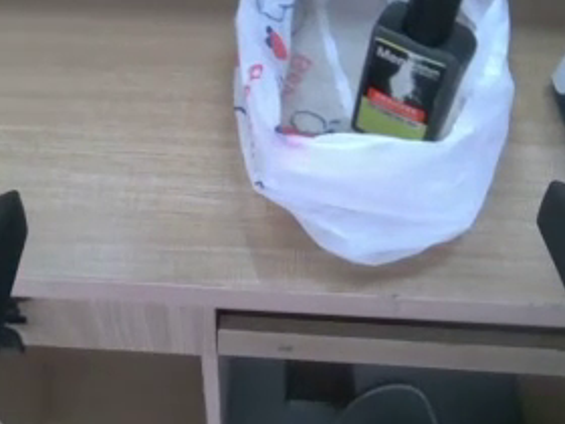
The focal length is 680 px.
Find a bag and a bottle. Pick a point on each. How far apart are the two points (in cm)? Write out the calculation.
Bag: pixel (382, 194), depth ≈ 40.0 cm
Bottle: pixel (422, 47), depth ≈ 42.1 cm
Gap in the image plane ≈ 9.9 cm
Depth gap = 42.1 - 40.0 = 2.1 cm
Total distance = √(gap in the image plane² + depth gap²) = √(9.9² + 2.1²) = 10.1 cm
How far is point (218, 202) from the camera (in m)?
0.472
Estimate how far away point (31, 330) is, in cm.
53.0
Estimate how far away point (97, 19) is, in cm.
58.2
